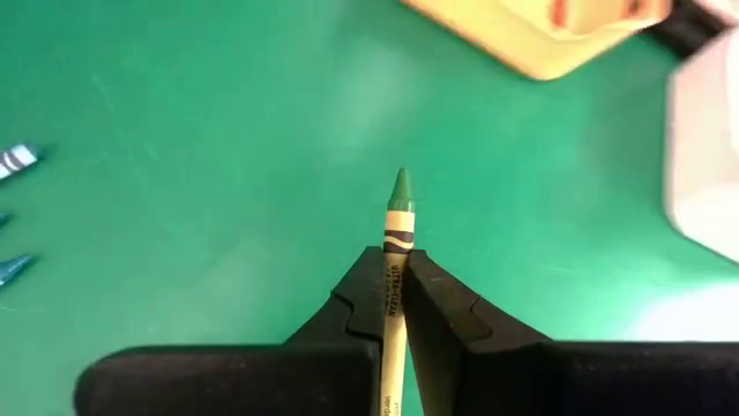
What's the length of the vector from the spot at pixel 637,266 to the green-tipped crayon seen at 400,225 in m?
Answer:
0.255
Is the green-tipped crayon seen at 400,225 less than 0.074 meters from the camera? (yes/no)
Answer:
no
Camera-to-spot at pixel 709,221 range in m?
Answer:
0.265
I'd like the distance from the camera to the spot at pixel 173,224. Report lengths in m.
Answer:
0.191
